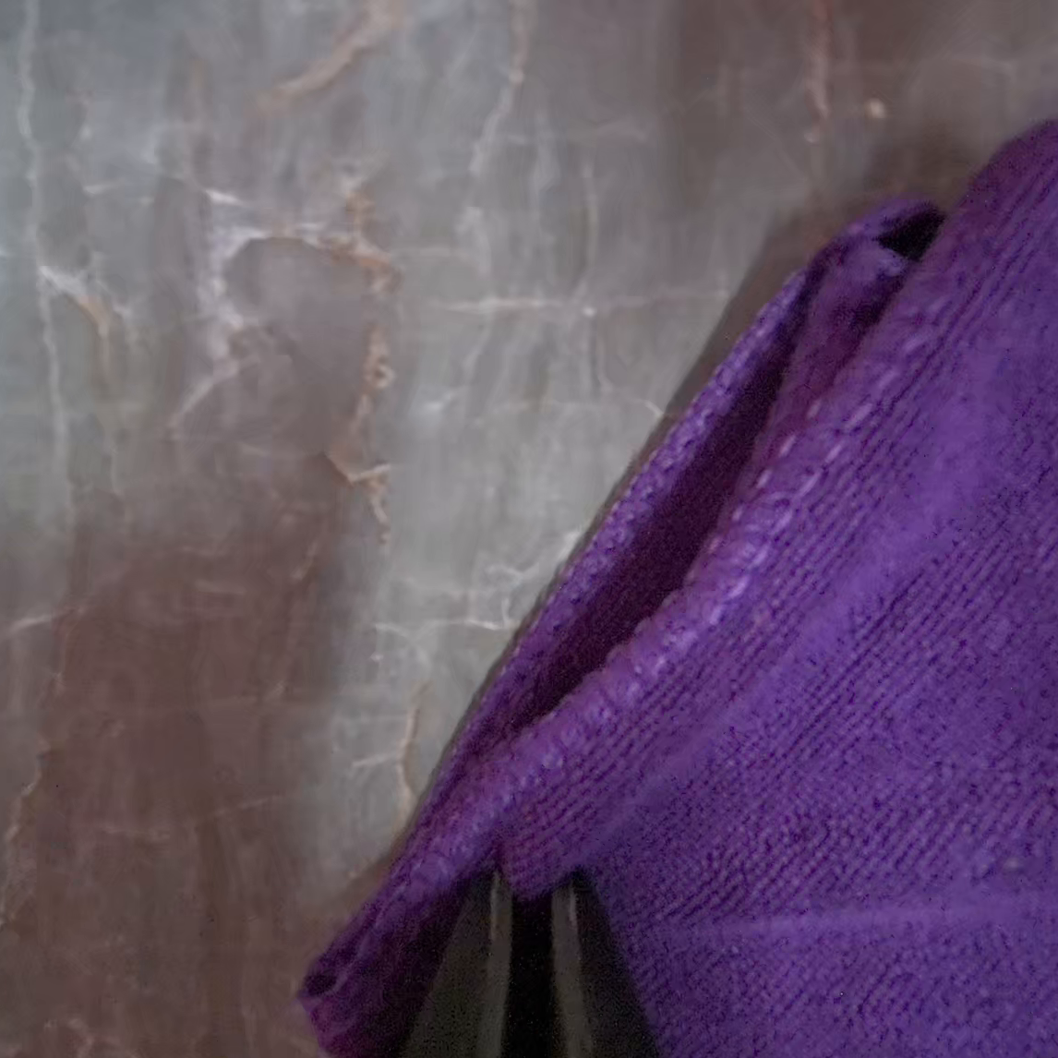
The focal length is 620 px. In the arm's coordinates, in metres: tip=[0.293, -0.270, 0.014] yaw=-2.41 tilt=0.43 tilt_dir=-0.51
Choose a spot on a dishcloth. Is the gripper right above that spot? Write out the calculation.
Dishcloth: at (995, 669)
Spot straight below the gripper: (534, 899)
Error right in the picture ≈ 0.062 m
Error up in the picture ≈ 0.037 m
Picture right, in the arm's axes = (cos(yaw), sin(yaw)) = (cos(-2.41), sin(-2.41)) = (-0.744, -0.668)
Picture up, in the arm's axes = (-sin(yaw), cos(yaw)) = (0.668, -0.744)
Move = error right × picture right + error up × picture up = 0.062 × (-0.744, -0.668) + 0.037 × (0.668, -0.744) = (-0.021, -0.069) m
New position = tip + move = (0.293, -0.270) + (-0.021, -0.069) = (0.272, -0.339) m
Length of the move = √((-0.021)² + (-0.069)²) = 0.072 m
Lined up (within 0.02 m)? 0.072 ≥ 0.02, so no
